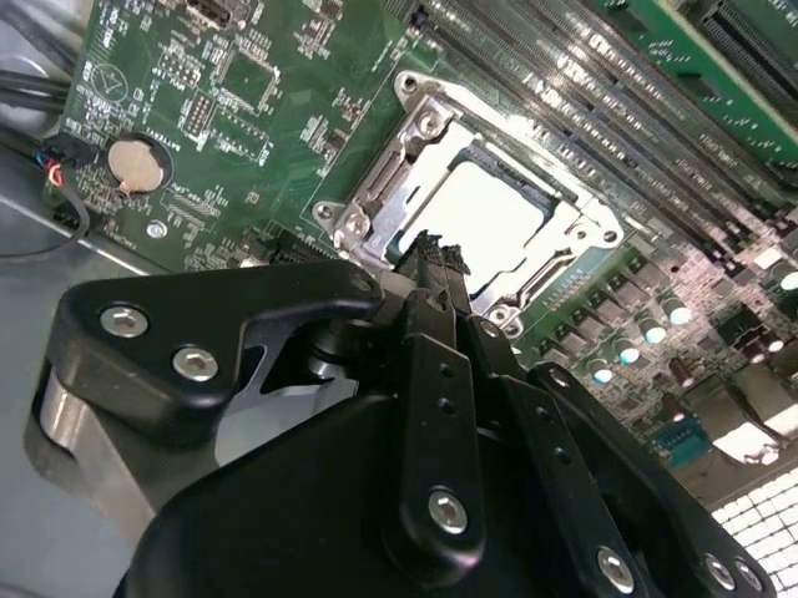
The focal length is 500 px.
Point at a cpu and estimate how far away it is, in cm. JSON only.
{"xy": [481, 212], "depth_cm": 17.8}
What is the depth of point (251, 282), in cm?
9.3
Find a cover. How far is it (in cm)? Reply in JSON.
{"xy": [375, 187], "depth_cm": 17.6}
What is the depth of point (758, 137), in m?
0.148
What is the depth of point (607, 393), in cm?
23.2
